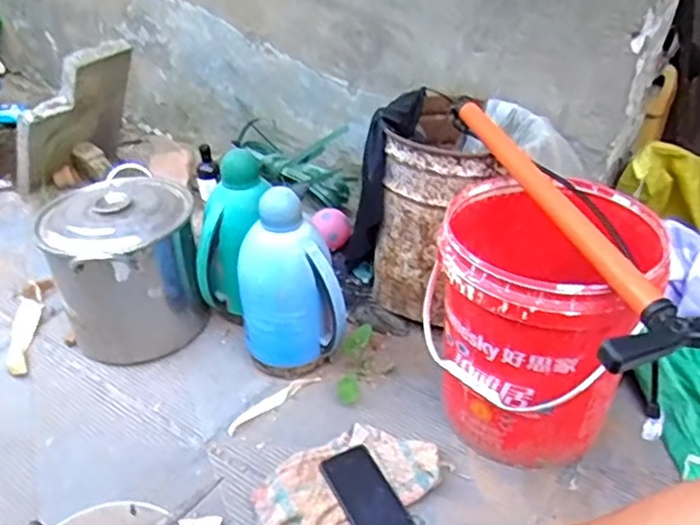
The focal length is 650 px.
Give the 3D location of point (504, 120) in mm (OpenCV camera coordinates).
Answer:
(335, -309, 1402)

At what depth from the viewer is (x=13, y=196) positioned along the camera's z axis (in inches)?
71.44

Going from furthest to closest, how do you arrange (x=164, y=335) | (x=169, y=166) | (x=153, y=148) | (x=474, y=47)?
(x=153, y=148) → (x=169, y=166) → (x=474, y=47) → (x=164, y=335)

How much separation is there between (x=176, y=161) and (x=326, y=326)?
990mm

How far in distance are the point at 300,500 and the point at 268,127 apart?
123.4 cm

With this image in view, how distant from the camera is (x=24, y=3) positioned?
7.649 ft

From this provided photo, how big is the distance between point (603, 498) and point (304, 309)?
54.7 centimetres

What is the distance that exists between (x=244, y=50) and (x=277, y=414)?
118.5cm

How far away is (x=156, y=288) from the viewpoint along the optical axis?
4.037ft

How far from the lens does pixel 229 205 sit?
1173 mm

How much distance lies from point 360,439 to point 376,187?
46.7 centimetres

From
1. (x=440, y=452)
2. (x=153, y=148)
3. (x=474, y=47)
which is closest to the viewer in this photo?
(x=440, y=452)

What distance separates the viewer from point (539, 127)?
1.307 m

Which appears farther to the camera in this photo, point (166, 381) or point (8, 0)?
point (8, 0)

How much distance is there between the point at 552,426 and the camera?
0.941 meters

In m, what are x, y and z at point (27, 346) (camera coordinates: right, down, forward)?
(-0.637, 0.165, 1.274)

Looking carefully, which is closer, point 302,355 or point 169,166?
point 302,355

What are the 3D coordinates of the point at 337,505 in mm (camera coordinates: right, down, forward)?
(-18, 350, 933)

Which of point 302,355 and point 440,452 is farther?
point 302,355

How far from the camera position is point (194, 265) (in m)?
1.231

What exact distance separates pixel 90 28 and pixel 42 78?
1.595ft

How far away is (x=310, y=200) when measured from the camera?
1.691m

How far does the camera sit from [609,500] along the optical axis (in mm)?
961
